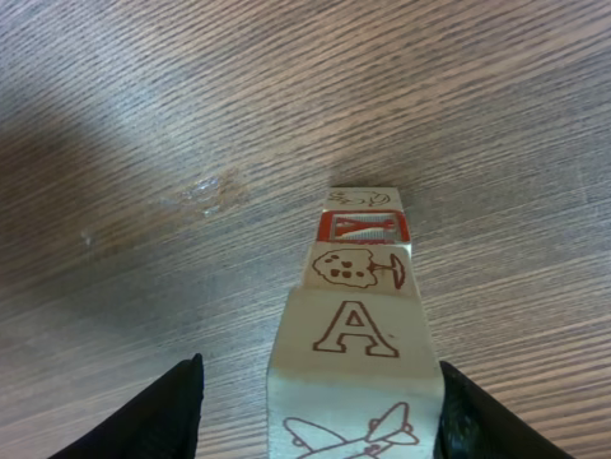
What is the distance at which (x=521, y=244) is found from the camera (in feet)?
0.59

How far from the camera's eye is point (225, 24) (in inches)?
6.34

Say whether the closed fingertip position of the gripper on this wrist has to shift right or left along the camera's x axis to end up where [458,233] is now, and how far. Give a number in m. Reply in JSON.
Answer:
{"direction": "right", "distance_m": 0.066}

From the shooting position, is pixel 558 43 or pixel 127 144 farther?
pixel 127 144

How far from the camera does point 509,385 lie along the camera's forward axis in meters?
0.21

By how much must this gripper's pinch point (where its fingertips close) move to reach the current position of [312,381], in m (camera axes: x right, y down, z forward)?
(-0.001, -0.008, -0.022)

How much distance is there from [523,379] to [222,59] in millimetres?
211

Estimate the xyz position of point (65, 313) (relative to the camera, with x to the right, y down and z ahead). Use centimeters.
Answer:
(-13.2, 4.6, 22.9)

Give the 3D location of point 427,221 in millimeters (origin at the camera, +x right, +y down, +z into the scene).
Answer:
(54, -4, 182)

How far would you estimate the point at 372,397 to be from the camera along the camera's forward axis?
7.1 centimetres

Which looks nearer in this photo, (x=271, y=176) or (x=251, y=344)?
(x=271, y=176)

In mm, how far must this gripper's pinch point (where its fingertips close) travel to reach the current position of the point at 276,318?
119

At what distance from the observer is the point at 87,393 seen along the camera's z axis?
0.827 feet

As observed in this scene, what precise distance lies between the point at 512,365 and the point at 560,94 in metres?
0.13

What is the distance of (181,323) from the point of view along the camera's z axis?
0.22 metres

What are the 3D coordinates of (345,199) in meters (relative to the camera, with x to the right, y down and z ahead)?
(0.016, -0.012, 0.163)

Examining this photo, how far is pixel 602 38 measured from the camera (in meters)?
0.15

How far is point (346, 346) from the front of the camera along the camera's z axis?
7.9 centimetres

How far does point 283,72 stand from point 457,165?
0.08m

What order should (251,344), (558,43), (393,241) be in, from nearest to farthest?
(393,241) < (558,43) < (251,344)

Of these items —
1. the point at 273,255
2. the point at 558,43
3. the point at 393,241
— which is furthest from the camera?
the point at 273,255

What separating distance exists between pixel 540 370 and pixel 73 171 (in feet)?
0.82

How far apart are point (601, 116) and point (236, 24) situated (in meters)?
0.15

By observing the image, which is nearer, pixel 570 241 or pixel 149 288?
pixel 570 241

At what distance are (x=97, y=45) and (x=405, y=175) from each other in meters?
0.14

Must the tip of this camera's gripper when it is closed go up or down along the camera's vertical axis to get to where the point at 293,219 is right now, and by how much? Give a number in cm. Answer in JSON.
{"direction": "up", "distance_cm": 3.9}

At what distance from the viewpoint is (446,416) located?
7.6 cm
